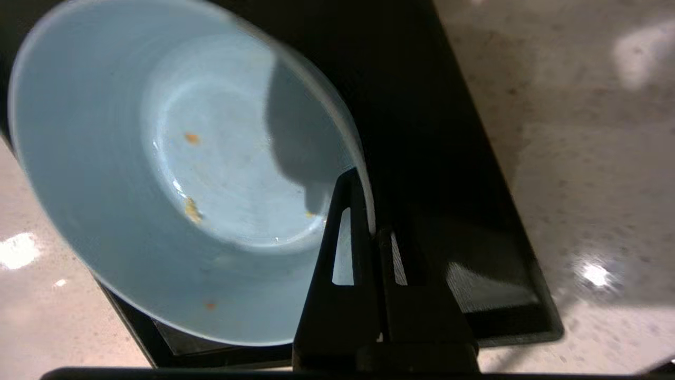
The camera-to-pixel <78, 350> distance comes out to 342 millimetres.
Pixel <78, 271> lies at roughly 285 millimetres from the camera.
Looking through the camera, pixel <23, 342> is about 388 millimetres away.
